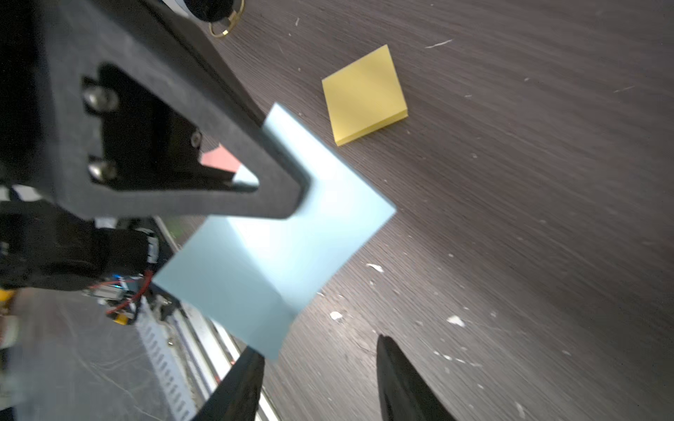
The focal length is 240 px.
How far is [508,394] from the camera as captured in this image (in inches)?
6.78

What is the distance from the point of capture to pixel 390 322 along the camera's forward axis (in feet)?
0.70

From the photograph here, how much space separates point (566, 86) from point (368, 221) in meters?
0.22

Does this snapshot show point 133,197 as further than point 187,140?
No

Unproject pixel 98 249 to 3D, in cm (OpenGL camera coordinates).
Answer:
(-27.2, -4.2, -28.3)

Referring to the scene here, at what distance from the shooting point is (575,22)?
0.19m

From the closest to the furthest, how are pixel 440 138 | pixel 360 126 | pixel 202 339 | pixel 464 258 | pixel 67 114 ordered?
pixel 67 114
pixel 464 258
pixel 440 138
pixel 360 126
pixel 202 339

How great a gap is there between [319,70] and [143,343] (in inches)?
16.91

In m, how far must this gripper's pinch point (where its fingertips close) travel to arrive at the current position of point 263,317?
0.03

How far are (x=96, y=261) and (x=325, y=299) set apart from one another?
10.75 inches

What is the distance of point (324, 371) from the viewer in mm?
230

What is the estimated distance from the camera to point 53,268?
0.24 meters

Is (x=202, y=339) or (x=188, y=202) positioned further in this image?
(x=202, y=339)

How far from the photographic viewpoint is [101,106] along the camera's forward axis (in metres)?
0.07

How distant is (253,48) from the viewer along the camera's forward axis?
13.43 inches

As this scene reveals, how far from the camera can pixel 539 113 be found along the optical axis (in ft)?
0.62

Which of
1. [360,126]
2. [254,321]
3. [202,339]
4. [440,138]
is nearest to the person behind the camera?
[254,321]

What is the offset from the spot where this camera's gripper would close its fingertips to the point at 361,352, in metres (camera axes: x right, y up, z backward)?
(0.033, -0.071, -0.124)

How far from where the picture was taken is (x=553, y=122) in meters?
0.18

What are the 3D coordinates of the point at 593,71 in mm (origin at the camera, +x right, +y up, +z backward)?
(204, 100, -179)

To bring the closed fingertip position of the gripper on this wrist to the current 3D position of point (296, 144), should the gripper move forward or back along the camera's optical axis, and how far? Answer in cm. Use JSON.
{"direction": "back", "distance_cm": 1.9}

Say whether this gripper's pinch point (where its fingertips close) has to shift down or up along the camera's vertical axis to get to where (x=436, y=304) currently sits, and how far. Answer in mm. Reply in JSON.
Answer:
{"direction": "down", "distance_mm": 22}

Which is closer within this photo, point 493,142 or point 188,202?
point 188,202

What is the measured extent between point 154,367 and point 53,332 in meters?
0.32

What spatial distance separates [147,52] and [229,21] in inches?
15.84

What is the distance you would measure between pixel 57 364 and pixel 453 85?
0.75 metres

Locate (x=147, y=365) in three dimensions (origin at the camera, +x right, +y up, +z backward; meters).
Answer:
(-0.249, -0.201, -0.332)
